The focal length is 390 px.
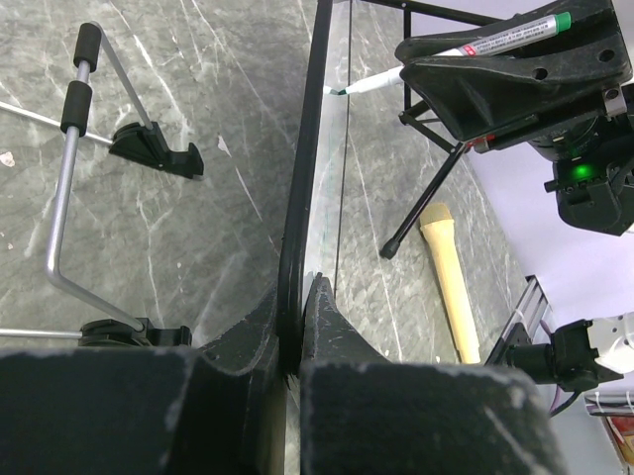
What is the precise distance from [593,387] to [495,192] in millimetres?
445

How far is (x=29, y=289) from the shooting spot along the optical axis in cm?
24.6

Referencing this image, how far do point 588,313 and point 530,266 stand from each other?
149mm

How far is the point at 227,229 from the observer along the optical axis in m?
0.36

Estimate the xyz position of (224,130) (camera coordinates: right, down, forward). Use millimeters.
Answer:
(-93, -112, 395)

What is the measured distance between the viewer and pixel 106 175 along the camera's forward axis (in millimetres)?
301

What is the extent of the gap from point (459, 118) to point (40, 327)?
305 millimetres

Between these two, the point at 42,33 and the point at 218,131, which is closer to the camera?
the point at 42,33

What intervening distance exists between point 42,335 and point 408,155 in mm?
558

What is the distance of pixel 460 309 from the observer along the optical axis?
0.55 m

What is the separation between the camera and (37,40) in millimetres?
298

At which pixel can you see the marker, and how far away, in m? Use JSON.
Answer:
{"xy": [495, 38], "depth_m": 0.223}

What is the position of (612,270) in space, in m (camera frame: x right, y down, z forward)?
(0.597, 0.062, 0.771)

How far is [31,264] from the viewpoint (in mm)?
251

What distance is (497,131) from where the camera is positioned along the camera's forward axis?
0.857 ft

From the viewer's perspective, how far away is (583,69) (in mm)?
215

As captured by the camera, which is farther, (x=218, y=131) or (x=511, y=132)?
(x=218, y=131)

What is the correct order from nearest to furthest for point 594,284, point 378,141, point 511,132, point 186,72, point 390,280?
1. point 511,132
2. point 186,72
3. point 390,280
4. point 378,141
5. point 594,284
